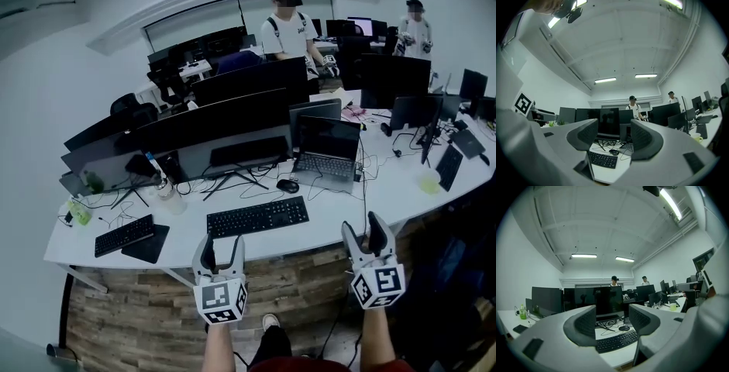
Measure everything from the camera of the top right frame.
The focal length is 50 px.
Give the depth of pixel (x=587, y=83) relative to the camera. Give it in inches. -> 161.7 inches
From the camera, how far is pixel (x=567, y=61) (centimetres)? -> 221.9 centimetres
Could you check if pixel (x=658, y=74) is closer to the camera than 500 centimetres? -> Yes
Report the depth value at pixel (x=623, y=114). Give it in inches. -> 35.6 inches
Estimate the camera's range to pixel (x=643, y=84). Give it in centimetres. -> 371.1 centimetres
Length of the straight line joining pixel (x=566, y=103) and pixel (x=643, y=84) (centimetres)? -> 484.6 centimetres
